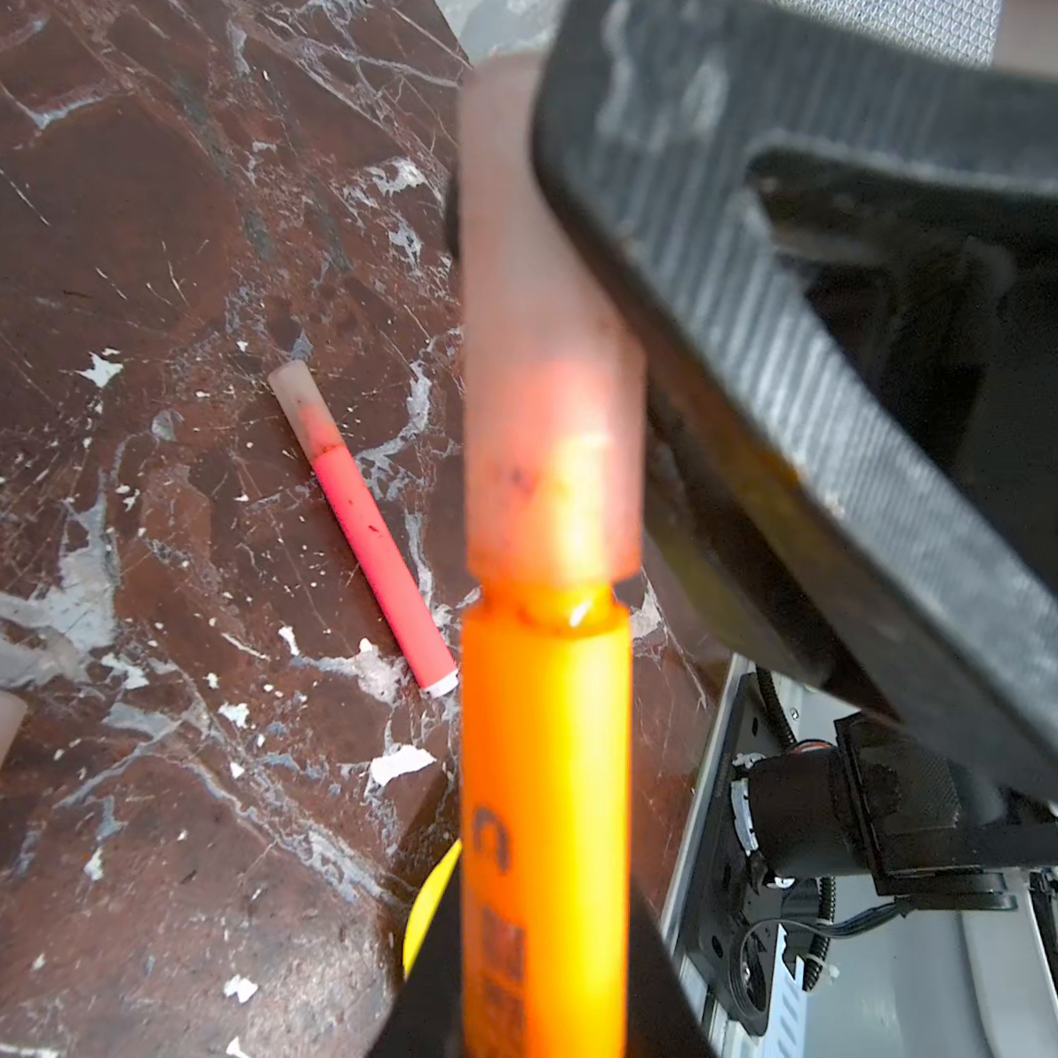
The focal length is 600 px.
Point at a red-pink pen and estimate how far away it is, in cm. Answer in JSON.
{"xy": [290, 382], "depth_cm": 23.1}
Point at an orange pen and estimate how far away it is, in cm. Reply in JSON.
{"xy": [575, 922], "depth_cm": 4.9}
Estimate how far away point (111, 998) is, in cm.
14.2
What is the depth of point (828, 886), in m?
0.393
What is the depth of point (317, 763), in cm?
19.7
